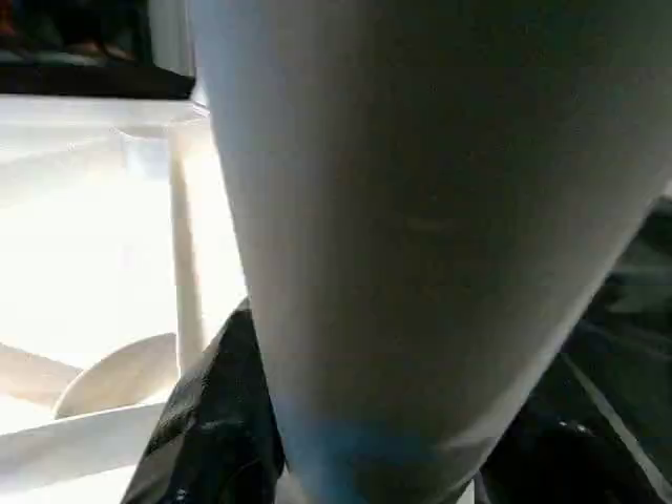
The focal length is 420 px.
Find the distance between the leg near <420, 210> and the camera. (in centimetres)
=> I'd say 4.4 cm.
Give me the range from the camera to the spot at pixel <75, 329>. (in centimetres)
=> About 17.8 cm from the camera.
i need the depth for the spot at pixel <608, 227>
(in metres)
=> Depth: 0.046 m.
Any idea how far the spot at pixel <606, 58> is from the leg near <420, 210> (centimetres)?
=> Just about 2.1 cm.
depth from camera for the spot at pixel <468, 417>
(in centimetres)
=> The camera is 6.5 cm from the spot at pixel <468, 417>.
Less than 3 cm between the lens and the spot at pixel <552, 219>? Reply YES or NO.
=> NO.
